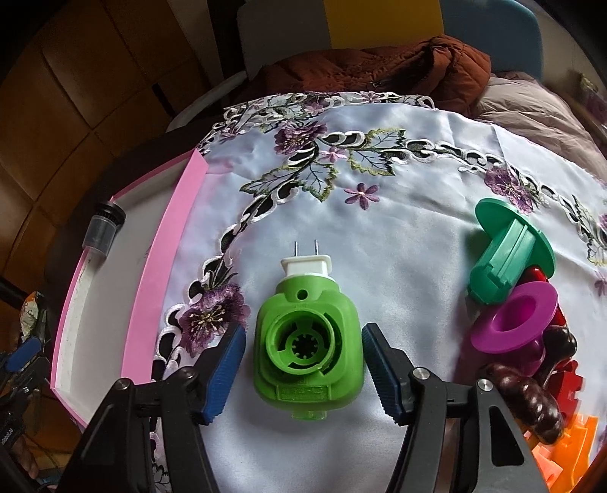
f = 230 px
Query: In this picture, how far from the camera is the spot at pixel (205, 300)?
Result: Approx. 15.4 cm.
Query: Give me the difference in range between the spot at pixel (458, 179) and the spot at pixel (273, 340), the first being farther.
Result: Approx. 7.0 cm.
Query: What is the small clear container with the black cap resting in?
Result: It is resting in the shallow box with pink sides on the left.
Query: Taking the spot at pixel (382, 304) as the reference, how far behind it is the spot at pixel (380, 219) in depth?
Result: Approx. 2.8 cm.
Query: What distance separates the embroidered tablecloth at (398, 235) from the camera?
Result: Approx. 14.8 cm.
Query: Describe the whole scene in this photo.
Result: A gripper with black and blue fingers is positioned around a green plug-in device with two metal prongs, on a table covered with a pale floral cloth. A pink-edged box holding a small capped container is on the left, and a group of colourful objects, including green, purple, red and orange ones, is on the right. Behind the table are a brown puffy jacket or cover and a backrest with grey, yellow and blue sections.
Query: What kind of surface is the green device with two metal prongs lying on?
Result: A pale cloth with floral embroidery
